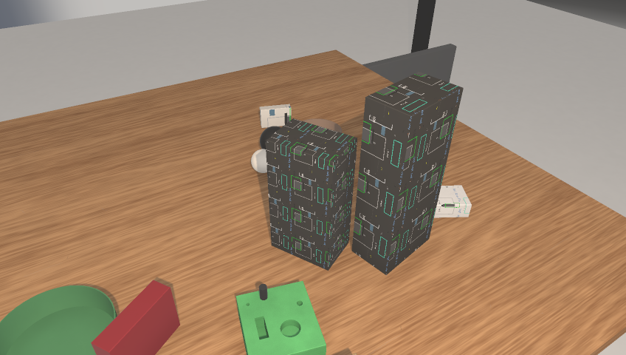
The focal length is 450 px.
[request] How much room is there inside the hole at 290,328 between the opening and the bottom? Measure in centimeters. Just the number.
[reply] 1.2
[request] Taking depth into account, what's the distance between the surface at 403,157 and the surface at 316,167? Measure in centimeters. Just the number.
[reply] 10.3
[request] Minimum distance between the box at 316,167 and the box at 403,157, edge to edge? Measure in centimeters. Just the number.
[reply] 1.1
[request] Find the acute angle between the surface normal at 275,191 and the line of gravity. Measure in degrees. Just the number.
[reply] 90
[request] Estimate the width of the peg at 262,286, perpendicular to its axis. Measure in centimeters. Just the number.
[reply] 1.0
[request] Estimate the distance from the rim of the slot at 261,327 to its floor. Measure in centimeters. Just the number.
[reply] 2.1
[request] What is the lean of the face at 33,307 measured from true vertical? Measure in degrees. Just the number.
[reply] 3
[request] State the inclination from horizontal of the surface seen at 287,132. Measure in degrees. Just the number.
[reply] 0
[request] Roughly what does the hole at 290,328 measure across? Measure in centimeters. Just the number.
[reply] 2.3
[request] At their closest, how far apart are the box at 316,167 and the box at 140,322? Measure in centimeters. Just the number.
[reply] 17.2
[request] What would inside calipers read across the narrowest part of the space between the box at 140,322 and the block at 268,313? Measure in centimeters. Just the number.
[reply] 7.1
